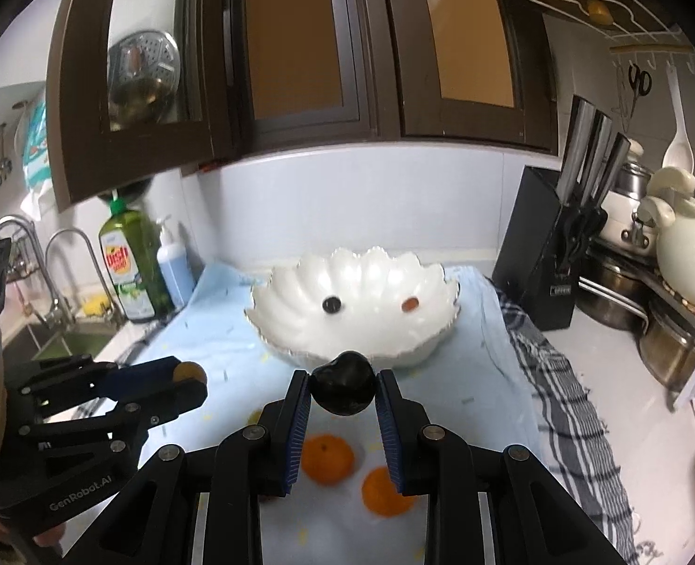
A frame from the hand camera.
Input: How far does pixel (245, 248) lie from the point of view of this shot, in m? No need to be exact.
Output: 0.52 meters.
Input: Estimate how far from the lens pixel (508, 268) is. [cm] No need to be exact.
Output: 42 centimeters.
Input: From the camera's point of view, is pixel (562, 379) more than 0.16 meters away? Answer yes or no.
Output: Yes.
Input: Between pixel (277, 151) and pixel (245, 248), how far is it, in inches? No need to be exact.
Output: 8 inches.
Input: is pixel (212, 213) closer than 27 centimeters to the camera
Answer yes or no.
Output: No.
